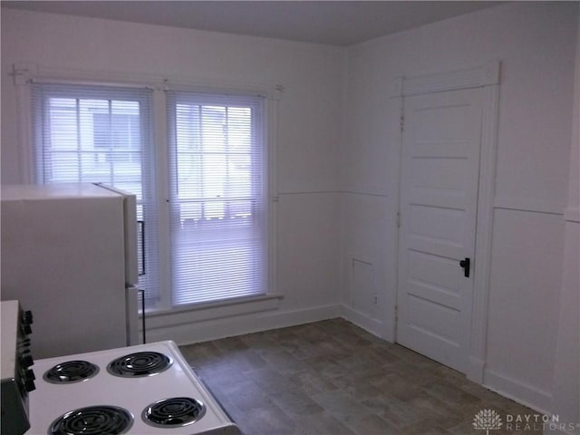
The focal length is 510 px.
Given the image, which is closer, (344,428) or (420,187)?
(344,428)

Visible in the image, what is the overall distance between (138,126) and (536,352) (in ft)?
10.9

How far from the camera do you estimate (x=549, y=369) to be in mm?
3205

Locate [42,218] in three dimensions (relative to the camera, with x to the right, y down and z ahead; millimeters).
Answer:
(-900, 5, 1845)

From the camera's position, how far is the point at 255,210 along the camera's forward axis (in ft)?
15.3

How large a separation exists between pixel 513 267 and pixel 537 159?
0.73 meters

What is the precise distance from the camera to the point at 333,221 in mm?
5051

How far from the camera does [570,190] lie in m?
2.77

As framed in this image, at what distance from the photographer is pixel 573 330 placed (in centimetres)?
278

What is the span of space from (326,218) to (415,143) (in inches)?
49.3

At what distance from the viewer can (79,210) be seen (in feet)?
6.29

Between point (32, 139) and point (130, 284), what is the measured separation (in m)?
2.20

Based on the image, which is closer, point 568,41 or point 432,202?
point 568,41

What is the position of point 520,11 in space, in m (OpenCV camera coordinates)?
(1.49, -1.33, 3.28)

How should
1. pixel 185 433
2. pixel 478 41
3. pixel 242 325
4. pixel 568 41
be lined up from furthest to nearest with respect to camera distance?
pixel 242 325 > pixel 478 41 > pixel 568 41 > pixel 185 433

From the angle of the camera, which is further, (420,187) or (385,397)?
(420,187)

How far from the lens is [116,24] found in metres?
3.89

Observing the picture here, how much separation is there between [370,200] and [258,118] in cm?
126

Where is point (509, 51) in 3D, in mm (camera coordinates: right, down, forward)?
(1454, -1100, 3363)

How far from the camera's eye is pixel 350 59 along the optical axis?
4.84m

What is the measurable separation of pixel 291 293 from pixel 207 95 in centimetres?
199

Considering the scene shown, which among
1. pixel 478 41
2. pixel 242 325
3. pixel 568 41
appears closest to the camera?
pixel 568 41

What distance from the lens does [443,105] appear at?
386 centimetres
